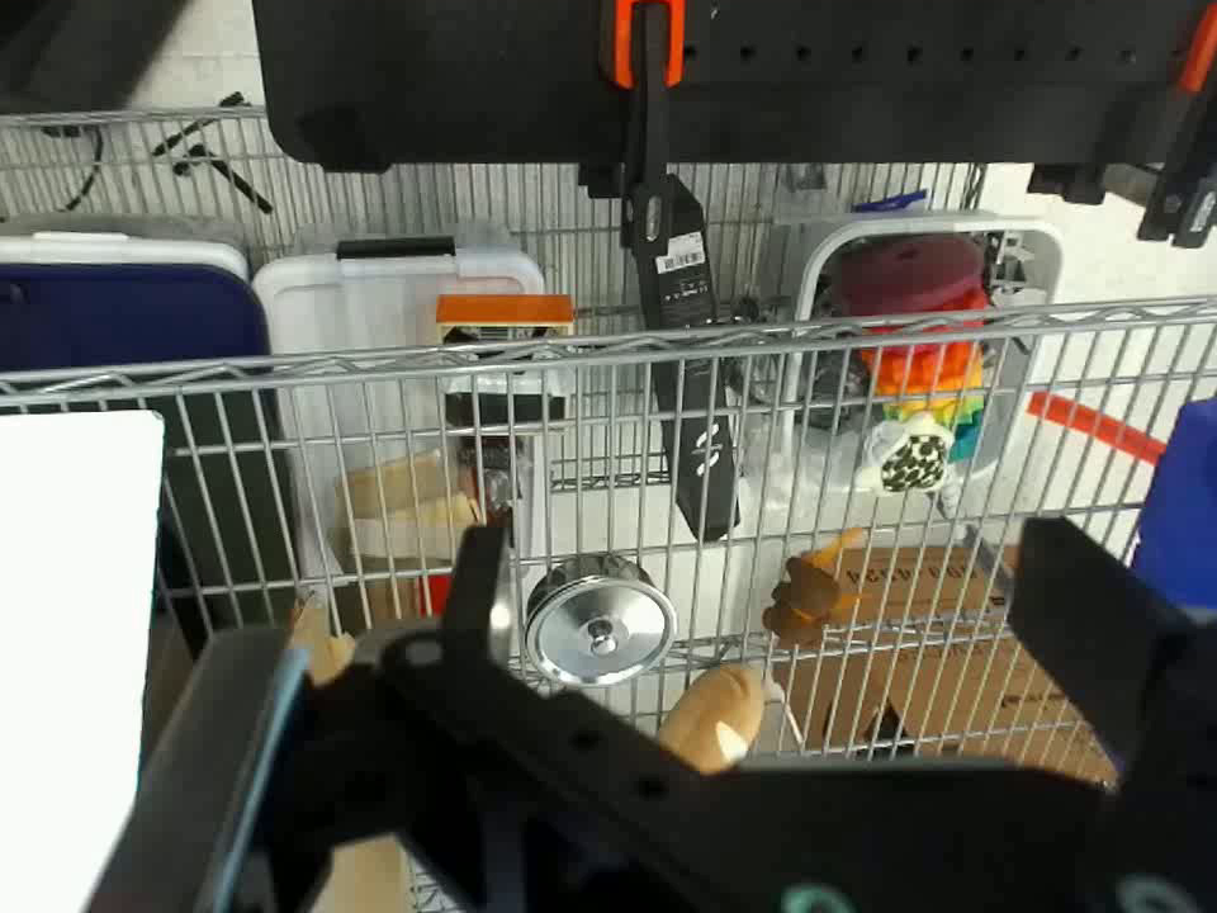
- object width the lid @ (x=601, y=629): 99 mm
